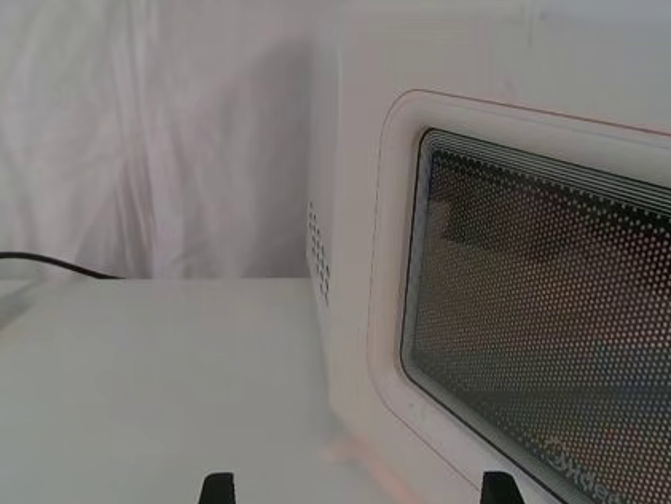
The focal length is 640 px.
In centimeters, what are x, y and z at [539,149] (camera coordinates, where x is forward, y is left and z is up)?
(22.5, -7.2, 3.6)

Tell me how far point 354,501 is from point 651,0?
0.26 m

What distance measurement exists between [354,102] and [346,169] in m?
0.03

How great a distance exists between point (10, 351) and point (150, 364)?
11.1 cm

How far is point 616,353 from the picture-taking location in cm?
21.8

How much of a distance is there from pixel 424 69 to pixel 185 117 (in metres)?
0.42

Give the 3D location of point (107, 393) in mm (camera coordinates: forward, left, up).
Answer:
(422, 155, -96)

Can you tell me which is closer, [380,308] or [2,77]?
[380,308]

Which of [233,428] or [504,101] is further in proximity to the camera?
[233,428]

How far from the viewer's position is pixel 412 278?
1.023 feet

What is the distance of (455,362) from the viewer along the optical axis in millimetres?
293

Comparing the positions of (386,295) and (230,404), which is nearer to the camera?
(386,295)

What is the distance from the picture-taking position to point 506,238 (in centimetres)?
25.5

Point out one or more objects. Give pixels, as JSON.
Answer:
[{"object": "dark glass window", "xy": [604, 340]}]

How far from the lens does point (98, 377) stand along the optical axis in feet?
1.44

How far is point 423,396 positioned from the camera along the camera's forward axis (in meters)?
0.31

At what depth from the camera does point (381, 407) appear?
342 mm

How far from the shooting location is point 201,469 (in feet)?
1.14
